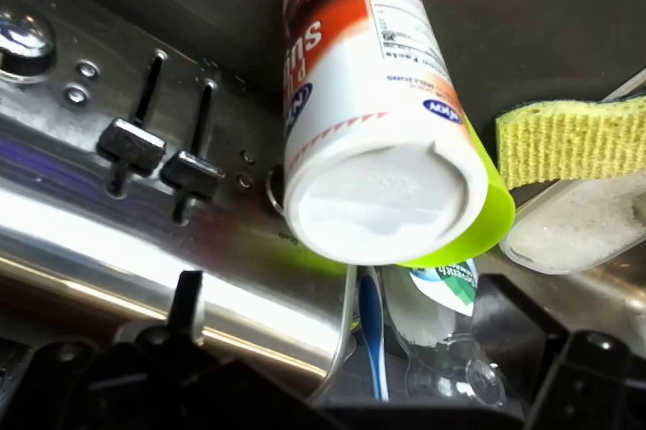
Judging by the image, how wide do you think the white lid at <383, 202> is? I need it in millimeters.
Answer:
77
